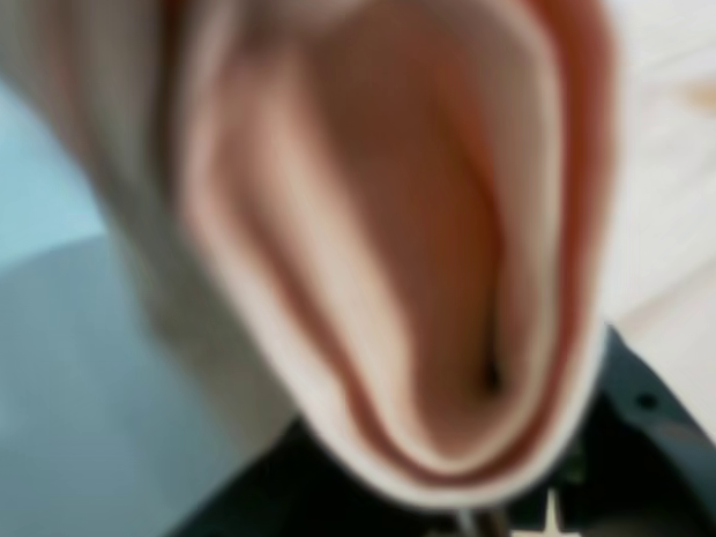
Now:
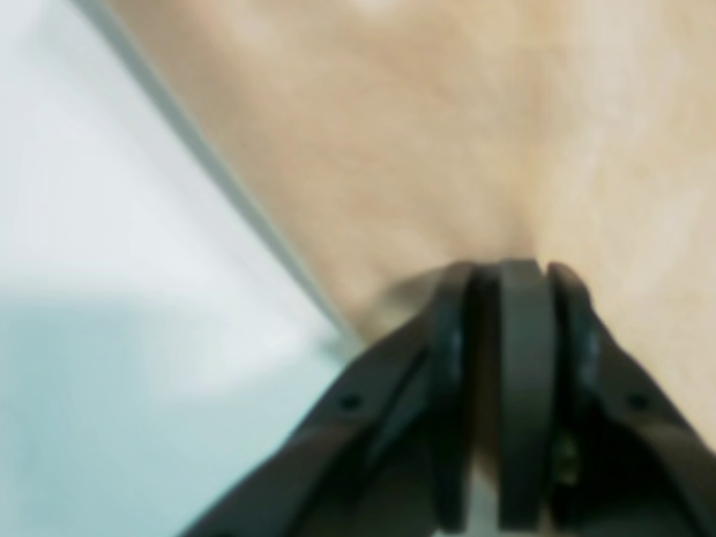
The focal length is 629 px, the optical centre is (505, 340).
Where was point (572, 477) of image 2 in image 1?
on the gripper
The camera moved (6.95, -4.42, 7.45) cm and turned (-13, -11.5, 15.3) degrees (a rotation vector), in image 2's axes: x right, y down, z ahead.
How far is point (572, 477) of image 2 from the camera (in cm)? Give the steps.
Same point in image 1: it moves with the camera, so can't triangulate
Estimated depth ≈ 9.7 cm
